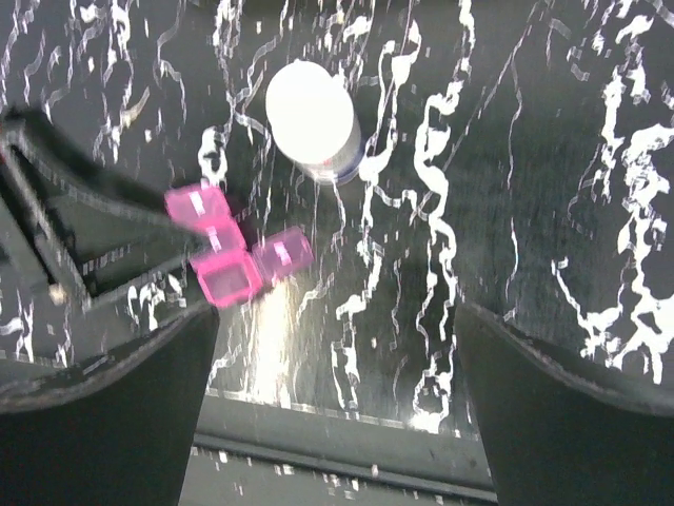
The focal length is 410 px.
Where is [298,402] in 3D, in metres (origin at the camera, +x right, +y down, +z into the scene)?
(-0.031, 0.104, 0.296)

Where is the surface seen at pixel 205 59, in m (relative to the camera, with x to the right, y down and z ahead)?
(-0.111, -0.162, 0.335)

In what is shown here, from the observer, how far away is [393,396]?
284 mm

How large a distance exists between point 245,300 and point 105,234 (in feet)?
0.36

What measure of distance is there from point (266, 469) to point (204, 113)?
0.909ft

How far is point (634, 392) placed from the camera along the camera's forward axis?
0.07m

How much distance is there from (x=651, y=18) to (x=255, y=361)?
0.36 m

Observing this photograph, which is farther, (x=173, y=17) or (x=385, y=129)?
(x=173, y=17)

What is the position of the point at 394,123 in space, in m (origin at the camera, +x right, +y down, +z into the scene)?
(0.039, -0.097, 0.301)

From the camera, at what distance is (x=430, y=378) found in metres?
0.28

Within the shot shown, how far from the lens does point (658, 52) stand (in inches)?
10.65

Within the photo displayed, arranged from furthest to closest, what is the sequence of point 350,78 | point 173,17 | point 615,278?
point 173,17, point 350,78, point 615,278

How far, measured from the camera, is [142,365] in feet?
0.31

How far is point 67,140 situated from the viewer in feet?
0.84

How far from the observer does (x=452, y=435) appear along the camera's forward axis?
0.905ft

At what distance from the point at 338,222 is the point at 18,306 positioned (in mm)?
287

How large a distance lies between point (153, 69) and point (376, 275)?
256mm

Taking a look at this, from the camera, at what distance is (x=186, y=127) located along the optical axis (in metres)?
0.33

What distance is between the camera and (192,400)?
0.401ft

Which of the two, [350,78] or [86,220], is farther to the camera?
[350,78]

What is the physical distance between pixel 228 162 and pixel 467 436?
26.4 centimetres

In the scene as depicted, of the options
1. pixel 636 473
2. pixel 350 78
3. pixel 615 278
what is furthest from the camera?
pixel 350 78

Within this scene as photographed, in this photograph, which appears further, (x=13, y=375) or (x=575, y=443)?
(x=13, y=375)
